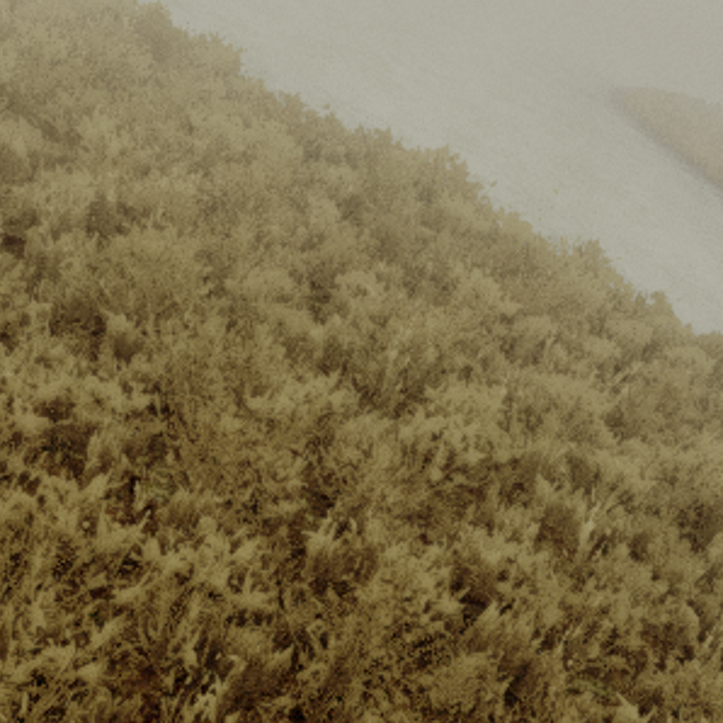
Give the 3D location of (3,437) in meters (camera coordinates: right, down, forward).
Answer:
(-1.51, 0.31, 3.74)

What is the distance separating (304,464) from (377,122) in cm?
859

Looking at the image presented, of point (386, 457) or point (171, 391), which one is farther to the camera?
point (171, 391)

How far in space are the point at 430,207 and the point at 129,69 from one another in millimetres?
3307

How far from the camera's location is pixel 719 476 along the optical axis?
17.5 feet

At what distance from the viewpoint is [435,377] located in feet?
18.9

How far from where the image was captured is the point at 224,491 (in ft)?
13.7

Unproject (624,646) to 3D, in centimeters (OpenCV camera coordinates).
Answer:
(158, 168, 454)

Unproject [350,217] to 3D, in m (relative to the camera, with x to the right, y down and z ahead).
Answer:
(-0.07, -1.50, 7.95)

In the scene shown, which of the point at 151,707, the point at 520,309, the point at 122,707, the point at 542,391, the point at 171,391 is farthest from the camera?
the point at 520,309

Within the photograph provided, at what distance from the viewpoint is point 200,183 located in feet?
21.9

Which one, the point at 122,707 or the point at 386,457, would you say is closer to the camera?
the point at 122,707

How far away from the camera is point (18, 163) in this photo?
20.2 ft

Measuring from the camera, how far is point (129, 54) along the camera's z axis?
309 inches

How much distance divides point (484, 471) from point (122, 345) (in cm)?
237

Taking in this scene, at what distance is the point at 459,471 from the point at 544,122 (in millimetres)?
13624

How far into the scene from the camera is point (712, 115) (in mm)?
26706

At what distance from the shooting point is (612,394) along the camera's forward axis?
6.39 m

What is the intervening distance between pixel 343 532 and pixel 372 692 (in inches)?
40.8

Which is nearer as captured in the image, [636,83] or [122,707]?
[122,707]

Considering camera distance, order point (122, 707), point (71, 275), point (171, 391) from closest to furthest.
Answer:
1. point (122, 707)
2. point (171, 391)
3. point (71, 275)

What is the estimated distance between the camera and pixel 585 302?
6931 millimetres

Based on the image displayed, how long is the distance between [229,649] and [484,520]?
6.02 feet
